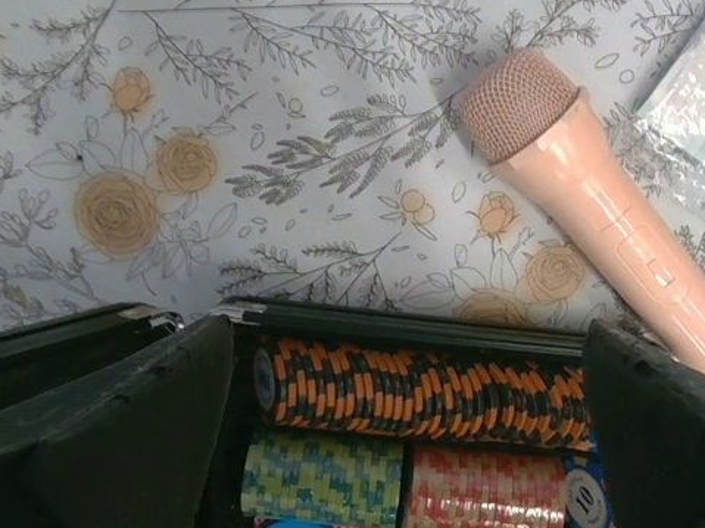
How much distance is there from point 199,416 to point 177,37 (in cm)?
20.6

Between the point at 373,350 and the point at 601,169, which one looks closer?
the point at 601,169

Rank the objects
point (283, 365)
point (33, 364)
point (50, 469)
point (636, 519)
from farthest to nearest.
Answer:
point (283, 365), point (33, 364), point (636, 519), point (50, 469)

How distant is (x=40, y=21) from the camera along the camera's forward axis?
0.938ft

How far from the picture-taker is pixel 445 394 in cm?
26.4

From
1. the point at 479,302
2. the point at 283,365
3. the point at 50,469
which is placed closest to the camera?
the point at 50,469

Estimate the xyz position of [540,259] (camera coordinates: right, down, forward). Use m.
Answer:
(0.088, -0.002, 0.289)

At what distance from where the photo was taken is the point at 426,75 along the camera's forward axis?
0.28 meters

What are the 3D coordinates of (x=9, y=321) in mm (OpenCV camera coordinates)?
(-163, 27, 318)

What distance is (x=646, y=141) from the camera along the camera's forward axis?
10.70 inches

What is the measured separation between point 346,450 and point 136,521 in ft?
0.60

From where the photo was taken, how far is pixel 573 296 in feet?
0.95

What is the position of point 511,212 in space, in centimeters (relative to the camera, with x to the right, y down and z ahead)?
(7.3, -2.4, 28.5)

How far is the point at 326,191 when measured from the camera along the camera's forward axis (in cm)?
29.1

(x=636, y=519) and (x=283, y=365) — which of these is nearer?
(x=636, y=519)

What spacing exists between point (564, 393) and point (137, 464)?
20.5 cm

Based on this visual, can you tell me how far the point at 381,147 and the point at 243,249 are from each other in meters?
0.08

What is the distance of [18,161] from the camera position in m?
0.30

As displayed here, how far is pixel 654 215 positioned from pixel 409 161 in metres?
0.11

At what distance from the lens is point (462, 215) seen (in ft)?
0.94

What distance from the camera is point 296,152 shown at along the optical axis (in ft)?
0.94

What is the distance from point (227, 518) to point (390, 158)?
0.18m

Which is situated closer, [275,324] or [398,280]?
[275,324]
